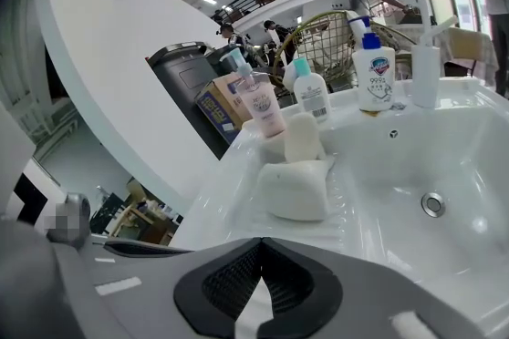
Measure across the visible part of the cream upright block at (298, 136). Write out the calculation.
True size ≈ 6.1 cm
Edges: (283, 138), (319, 134)
Apparent size = √((319 - 283)² + (138 - 134)²) = 36 px
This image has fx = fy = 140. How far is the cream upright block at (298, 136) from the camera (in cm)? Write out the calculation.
Distance = focal length · true size / apparent size = 140 · 6.1 / 36 = 23.7 cm
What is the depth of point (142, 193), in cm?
113.1
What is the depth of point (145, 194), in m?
1.14
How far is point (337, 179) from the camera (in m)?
0.21
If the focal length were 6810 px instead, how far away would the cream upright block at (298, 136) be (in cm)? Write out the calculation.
Distance = focal length · true size / apparent size = 6810 · 6.1 / 36 = 1153.9 cm
